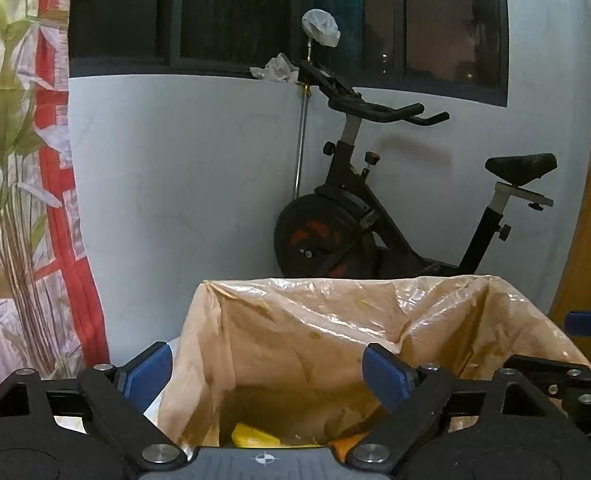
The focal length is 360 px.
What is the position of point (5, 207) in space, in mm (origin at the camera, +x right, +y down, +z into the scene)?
(-429, -58, 403)

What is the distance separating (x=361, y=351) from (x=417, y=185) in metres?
1.20

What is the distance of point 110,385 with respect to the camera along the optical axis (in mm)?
79

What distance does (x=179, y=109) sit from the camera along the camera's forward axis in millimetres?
1086

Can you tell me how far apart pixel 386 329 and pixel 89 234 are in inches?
35.42

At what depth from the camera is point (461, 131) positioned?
1208 mm

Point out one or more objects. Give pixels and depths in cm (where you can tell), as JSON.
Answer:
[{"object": "yellow packet", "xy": [247, 437]}, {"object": "plastic-lined bin", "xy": [322, 322], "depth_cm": 30.3}]

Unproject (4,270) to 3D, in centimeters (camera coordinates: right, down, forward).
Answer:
(-43.8, 3.9, 40.7)

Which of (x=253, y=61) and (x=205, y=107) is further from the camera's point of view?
(x=253, y=61)

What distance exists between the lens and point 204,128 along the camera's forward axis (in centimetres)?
118.8

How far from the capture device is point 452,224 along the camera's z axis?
1.31 metres

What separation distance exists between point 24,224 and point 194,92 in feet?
2.72

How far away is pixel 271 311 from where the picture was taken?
29.9 cm

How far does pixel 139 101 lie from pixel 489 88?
1.24 m

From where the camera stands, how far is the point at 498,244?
1.19 meters

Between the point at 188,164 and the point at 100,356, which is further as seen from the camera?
the point at 188,164

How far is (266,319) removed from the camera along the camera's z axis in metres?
0.30

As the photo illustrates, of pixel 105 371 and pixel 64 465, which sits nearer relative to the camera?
pixel 64 465
